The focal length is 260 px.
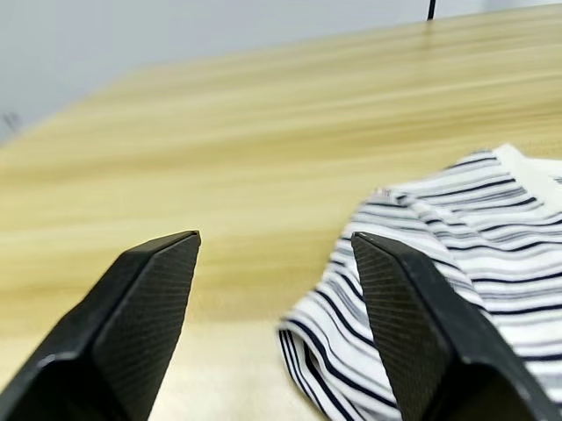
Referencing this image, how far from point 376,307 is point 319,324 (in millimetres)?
45

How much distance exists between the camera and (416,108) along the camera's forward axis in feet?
0.91

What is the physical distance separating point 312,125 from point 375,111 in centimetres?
7.1

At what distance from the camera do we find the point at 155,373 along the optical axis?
0.221 ft

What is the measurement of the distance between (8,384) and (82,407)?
0.044 feet

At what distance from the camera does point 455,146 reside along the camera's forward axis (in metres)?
0.21

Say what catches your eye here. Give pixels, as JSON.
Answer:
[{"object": "striped T-shirt", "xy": [475, 218]}, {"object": "pale wooden table", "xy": [219, 131]}]

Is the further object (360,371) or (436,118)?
(436,118)

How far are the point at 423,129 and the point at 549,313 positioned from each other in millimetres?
185

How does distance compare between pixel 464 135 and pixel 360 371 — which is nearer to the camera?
pixel 360 371

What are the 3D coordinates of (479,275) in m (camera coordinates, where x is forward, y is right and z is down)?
(0.124, 0.092, 0.024)

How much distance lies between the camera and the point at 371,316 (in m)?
0.09

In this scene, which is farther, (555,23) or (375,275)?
(555,23)

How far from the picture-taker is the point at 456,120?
24.7 centimetres

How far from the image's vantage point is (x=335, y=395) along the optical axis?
0.10 metres

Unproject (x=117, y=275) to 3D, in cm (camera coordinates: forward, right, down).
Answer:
(6.1, -3.8, 1.2)

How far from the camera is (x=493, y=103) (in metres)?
0.26

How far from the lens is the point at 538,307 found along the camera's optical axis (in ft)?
0.36
